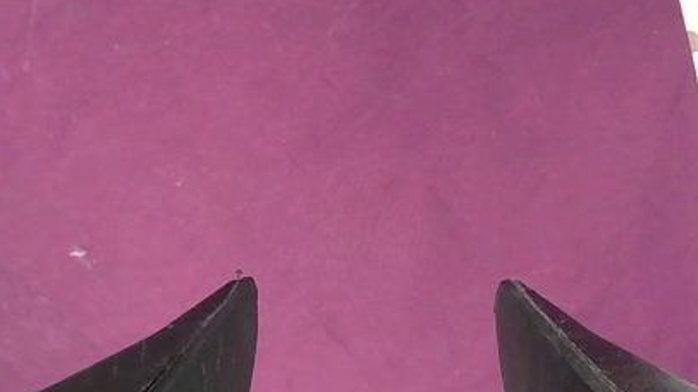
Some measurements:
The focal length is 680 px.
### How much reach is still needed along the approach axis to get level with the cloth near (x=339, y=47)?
102 mm

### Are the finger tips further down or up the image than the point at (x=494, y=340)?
up

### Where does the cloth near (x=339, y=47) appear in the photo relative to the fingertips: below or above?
above

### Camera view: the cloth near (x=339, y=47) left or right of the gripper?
left

